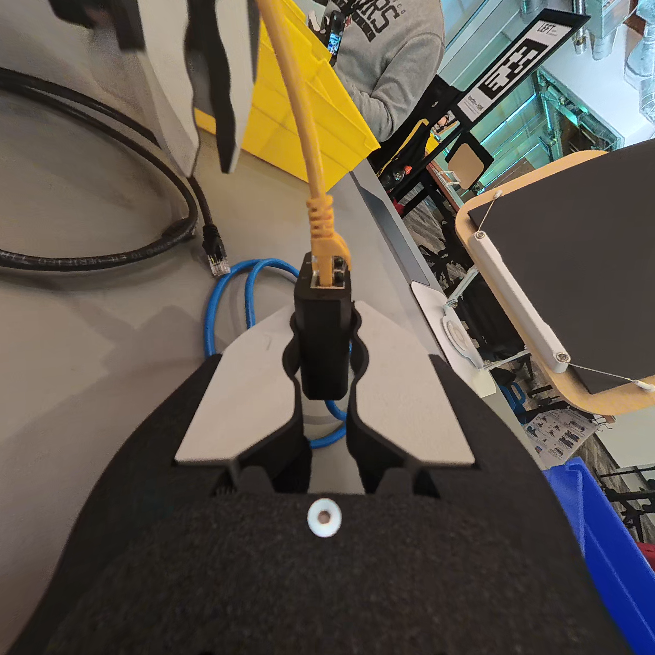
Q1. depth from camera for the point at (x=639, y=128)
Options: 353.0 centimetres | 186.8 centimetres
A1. 353.0 centimetres

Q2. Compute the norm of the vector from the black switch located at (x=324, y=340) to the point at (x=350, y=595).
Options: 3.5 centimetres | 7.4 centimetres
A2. 7.4 centimetres

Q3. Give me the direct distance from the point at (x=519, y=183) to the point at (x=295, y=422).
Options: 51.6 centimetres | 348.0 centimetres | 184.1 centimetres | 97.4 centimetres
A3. 51.6 centimetres

